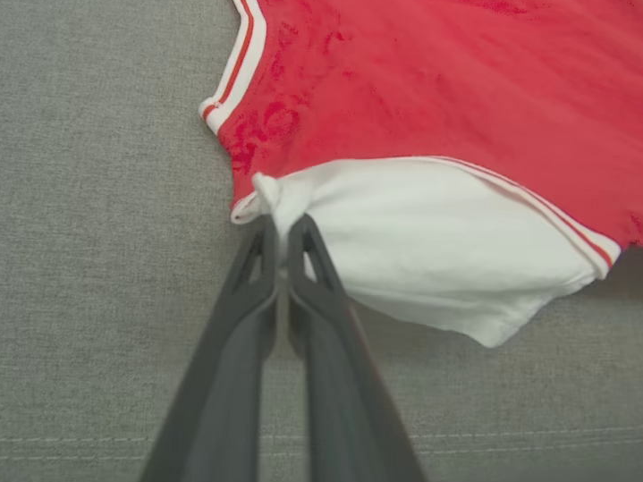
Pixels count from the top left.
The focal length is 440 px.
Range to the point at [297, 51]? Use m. about 0.262 meters
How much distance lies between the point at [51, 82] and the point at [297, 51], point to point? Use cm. about 14.3 centimeters
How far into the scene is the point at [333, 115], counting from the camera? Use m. about 0.235 meters
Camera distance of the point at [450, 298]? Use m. about 0.152 meters
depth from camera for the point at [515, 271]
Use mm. about 157 millimeters
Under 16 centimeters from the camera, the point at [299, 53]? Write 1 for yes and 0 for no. 0
